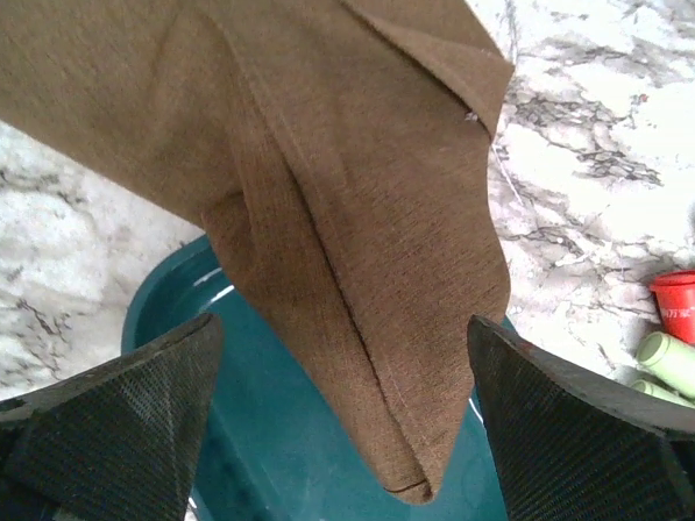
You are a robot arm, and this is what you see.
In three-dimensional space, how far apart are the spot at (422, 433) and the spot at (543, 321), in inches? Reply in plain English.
Straight-line distance, the spot at (422, 433) to the spot at (543, 321): 5.3 inches.
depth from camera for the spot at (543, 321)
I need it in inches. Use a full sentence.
The spot at (543, 321) lies at roughly 11.6 inches from the camera.
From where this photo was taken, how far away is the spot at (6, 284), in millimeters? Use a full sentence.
The range from the camera to the spot at (6, 284) is 251 millimeters.
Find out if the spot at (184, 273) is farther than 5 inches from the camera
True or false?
True.
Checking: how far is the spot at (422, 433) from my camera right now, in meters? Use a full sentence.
From the viewpoint of this photo, the spot at (422, 433) is 0.207 meters away.
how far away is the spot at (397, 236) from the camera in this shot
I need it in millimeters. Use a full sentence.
The estimated depth of the spot at (397, 236) from the camera is 223 millimeters.
